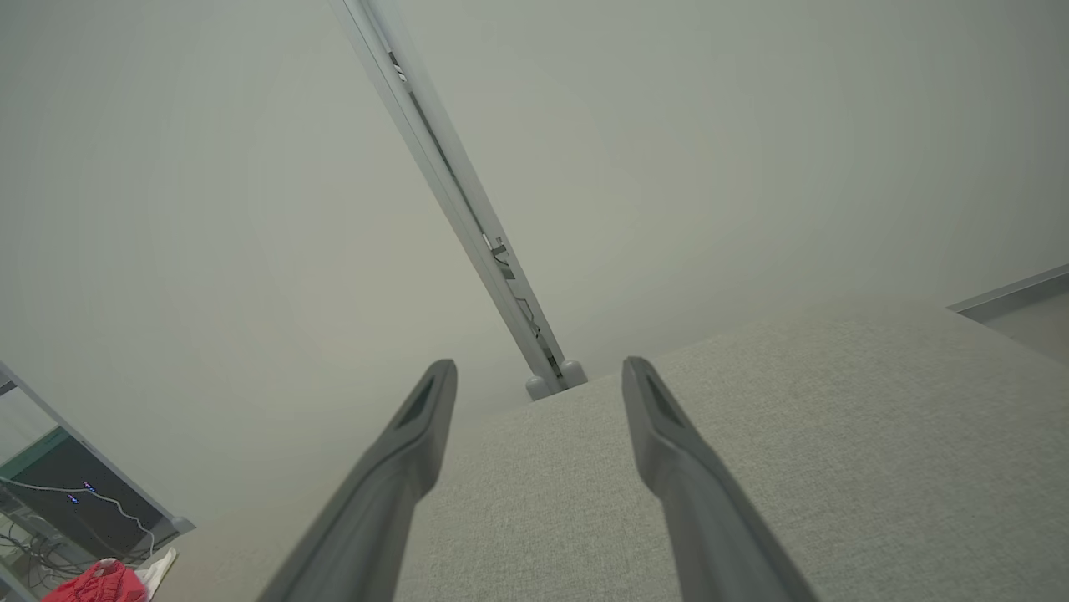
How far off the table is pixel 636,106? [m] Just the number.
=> 0.241
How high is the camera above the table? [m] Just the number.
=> 0.243
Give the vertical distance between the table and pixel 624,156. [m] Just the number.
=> 0.184
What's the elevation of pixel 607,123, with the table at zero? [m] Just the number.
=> 0.236
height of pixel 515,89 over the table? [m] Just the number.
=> 0.327
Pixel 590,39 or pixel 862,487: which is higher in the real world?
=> pixel 590,39
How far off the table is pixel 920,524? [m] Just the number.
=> 0.000
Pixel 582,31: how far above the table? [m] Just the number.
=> 0.356
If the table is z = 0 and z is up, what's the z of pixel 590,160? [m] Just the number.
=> 0.197
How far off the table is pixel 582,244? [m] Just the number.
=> 0.082
